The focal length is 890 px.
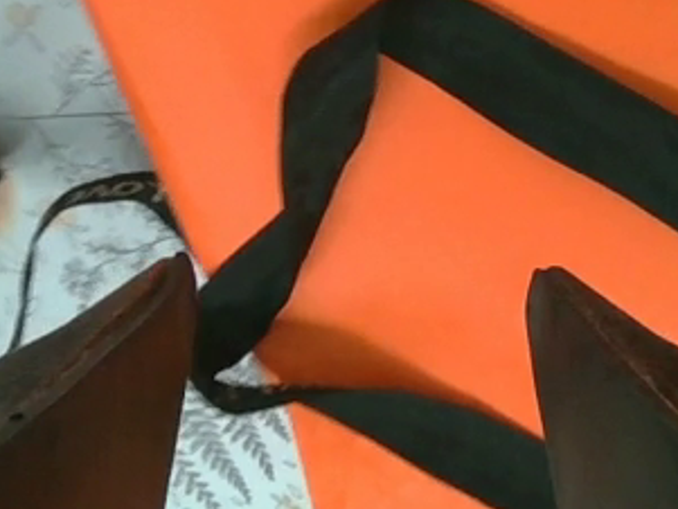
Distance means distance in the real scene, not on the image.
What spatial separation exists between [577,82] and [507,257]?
52 mm

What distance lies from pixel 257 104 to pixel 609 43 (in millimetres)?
92

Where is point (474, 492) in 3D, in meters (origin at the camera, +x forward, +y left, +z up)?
(0.262, -0.039, -0.068)

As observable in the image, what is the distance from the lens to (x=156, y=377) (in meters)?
0.12

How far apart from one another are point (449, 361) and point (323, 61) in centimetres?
9.2

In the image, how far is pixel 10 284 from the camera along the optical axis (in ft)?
1.24

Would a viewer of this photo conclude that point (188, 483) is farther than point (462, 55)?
Yes

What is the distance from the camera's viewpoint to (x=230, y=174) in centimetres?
24.8

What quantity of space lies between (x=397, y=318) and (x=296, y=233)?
0.125 feet

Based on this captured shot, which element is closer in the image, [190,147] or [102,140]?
[190,147]

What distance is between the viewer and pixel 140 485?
11.9 cm

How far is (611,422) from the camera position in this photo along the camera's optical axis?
0.10 metres

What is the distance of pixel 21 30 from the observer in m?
0.33

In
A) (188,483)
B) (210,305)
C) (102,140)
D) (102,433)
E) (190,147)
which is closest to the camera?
(102,433)

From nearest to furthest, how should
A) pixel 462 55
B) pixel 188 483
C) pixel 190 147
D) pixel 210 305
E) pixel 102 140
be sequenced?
pixel 462 55
pixel 190 147
pixel 210 305
pixel 102 140
pixel 188 483

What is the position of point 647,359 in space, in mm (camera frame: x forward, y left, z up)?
(101, -35, -12)

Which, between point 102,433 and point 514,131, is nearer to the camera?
point 102,433

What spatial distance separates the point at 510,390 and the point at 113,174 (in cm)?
17.0

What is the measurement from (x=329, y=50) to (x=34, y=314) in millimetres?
215

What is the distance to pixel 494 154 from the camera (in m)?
0.23

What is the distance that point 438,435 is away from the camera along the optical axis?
0.26m

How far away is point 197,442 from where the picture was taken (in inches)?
14.35

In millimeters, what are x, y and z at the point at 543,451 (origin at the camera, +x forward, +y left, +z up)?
(251, -57, -55)
